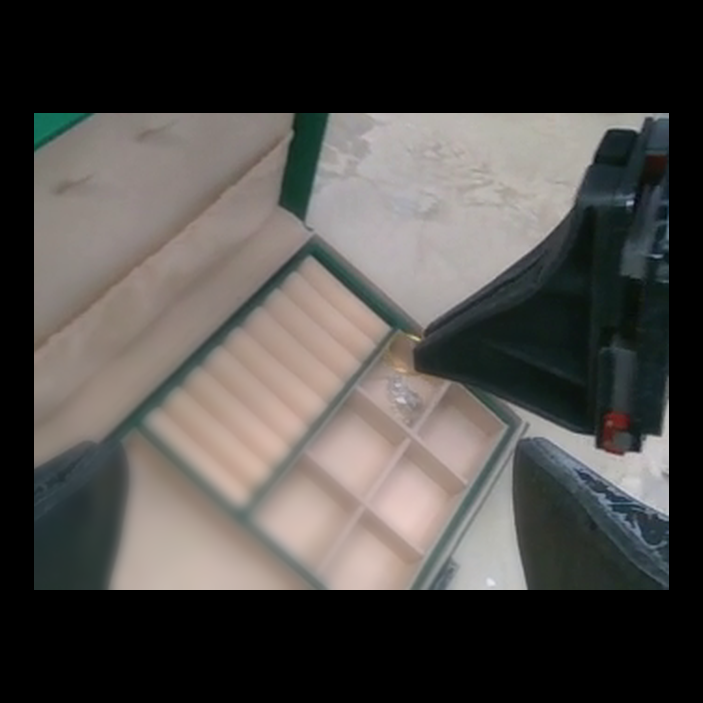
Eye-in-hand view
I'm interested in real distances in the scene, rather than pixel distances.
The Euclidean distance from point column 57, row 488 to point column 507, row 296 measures 200 millimeters.
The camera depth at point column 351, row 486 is 414 millimeters.
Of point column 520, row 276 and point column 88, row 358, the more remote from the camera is point column 88, row 358.
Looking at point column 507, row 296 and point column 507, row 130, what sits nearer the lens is point column 507, row 296.
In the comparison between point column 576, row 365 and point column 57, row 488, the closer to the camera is point column 57, row 488.
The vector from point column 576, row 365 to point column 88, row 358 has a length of 203 millimeters.
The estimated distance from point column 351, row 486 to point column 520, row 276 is 171 millimeters.
